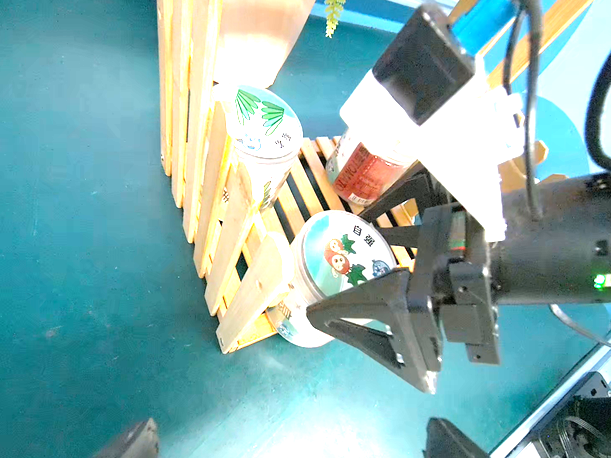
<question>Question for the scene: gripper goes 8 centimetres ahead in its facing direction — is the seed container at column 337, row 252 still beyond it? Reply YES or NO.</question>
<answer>YES</answer>
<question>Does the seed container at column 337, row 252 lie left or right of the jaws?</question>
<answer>right</answer>
